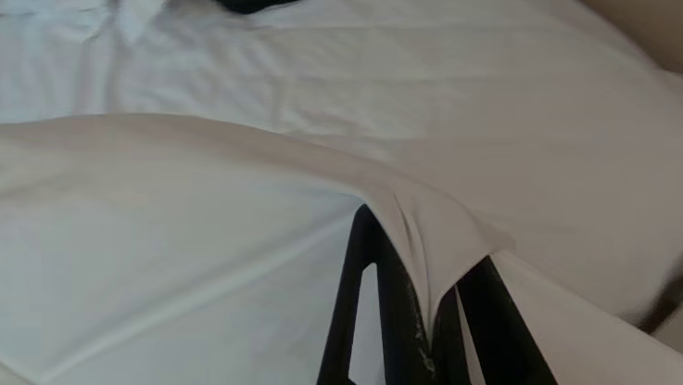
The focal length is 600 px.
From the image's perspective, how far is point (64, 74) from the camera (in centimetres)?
97.3

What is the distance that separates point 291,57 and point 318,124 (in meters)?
0.14

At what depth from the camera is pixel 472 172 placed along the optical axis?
2.472 feet

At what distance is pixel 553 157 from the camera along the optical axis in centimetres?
74.6

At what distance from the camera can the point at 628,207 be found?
27.31 inches

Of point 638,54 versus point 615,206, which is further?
point 638,54

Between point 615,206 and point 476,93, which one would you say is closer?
point 615,206

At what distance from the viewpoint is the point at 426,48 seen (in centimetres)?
88.8

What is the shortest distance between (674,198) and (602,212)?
8.6cm

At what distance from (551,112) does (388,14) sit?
308mm

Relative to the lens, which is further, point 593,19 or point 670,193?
point 593,19

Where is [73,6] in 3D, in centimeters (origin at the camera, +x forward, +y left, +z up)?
(100.5, 43.3, 30.0)

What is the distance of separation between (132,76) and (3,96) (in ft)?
0.69

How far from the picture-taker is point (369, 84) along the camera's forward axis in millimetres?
862

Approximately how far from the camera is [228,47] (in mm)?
952

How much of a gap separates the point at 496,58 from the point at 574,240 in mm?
304

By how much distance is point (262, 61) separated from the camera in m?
0.92

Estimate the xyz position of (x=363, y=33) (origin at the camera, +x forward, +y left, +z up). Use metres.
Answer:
(0.924, -0.034, 0.240)

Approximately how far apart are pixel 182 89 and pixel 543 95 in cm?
52.3

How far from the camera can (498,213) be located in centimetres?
71.3

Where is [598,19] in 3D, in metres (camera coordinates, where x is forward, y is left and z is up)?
(0.879, -0.379, 0.254)
